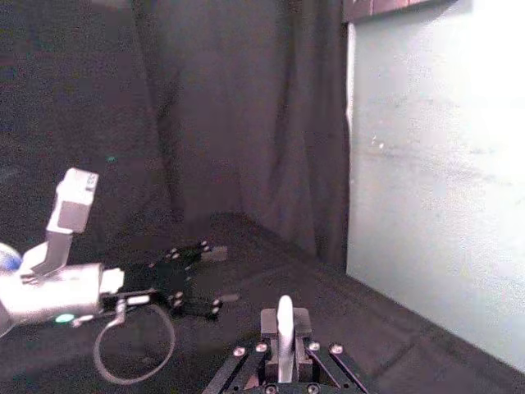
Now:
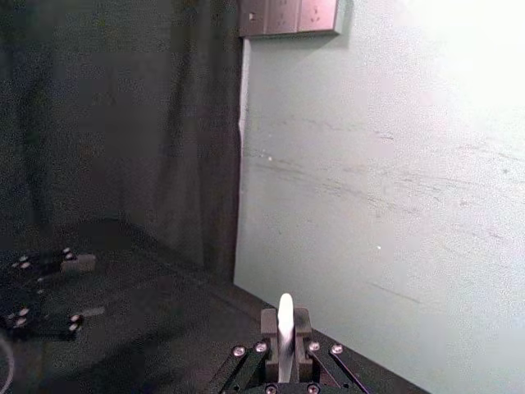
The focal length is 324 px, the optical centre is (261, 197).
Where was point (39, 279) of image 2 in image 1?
[186, 268]
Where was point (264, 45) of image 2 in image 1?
[370, 26]
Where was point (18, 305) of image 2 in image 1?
[174, 289]
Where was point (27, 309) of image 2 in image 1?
[181, 293]
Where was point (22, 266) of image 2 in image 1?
[173, 257]
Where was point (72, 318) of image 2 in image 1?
[214, 302]
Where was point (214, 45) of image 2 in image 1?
[318, 36]
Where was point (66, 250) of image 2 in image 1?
[203, 243]
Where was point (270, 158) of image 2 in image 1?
[381, 145]
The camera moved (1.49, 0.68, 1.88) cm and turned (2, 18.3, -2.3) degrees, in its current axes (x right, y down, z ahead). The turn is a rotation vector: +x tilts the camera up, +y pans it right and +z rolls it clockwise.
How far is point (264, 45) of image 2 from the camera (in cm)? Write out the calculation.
In image 1: (370, 26)
Lens distortion: small
Corrected for the turn = (370, 26) rotated by (-2, -18.3, 2.3) degrees = (268, 51)
Parallax in y = 51 - 45 = 6 px, too small to triangulate
Depth ~ 81.8 cm
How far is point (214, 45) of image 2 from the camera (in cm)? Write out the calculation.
In image 1: (318, 36)
Lens distortion: small
Corrected for the turn = (318, 36) rotated by (-2, -18.3, 2.3) degrees = (220, 51)
Parallax in x = 220 - 214 = 6 px, too small to triangulate
Depth ~ 81.3 cm
